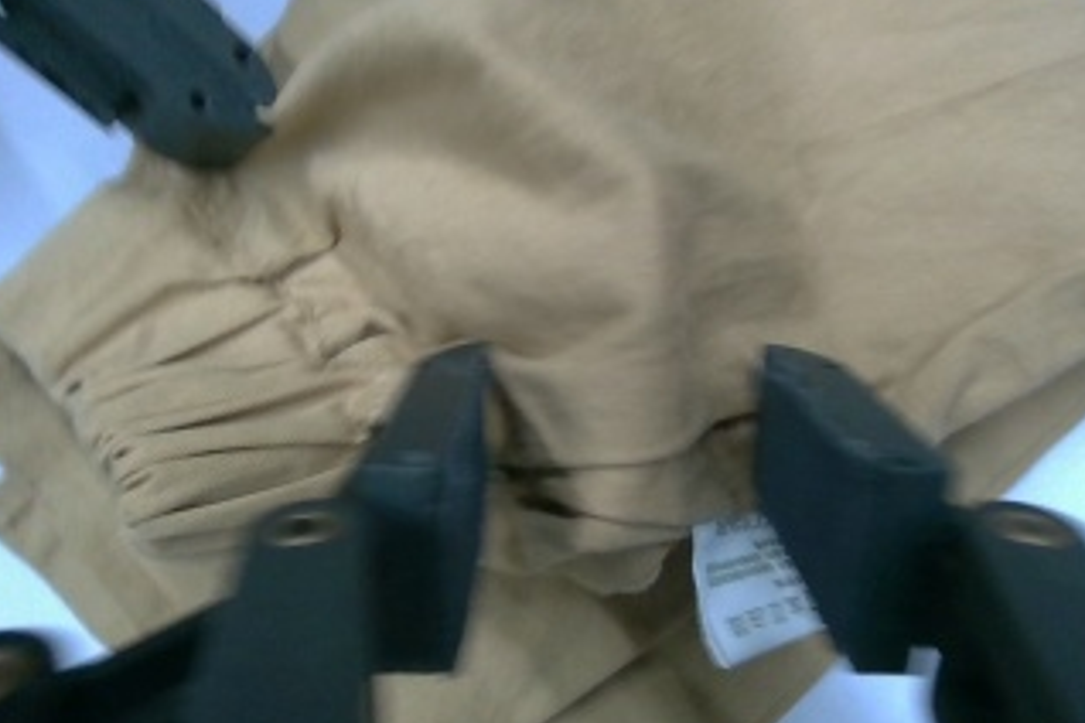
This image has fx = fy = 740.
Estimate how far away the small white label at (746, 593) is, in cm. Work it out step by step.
Real span ≈ 2.0 cm
Opposite edges: (717, 522), (769, 648)
Apparent span = √((769 - 717)² + (648 - 522)²) = 136 px
Distance = focal length × real span / apparent span = 740 × 2.0 / 136 = 10.9 cm
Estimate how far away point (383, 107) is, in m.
0.148
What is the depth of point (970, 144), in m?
0.149
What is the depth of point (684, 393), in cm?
11.0
